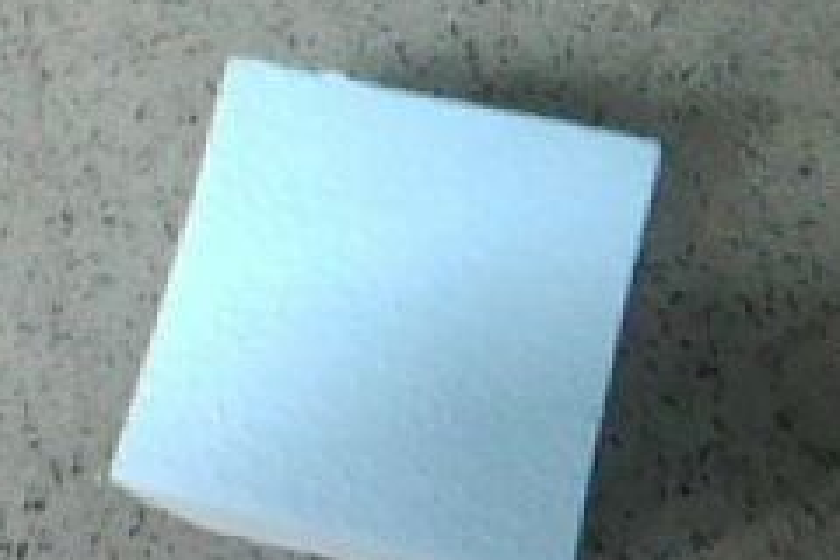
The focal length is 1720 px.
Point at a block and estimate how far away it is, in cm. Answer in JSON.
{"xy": [372, 383], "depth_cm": 22.0}
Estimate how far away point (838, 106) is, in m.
0.29
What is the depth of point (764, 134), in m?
0.29
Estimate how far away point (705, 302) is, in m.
0.28
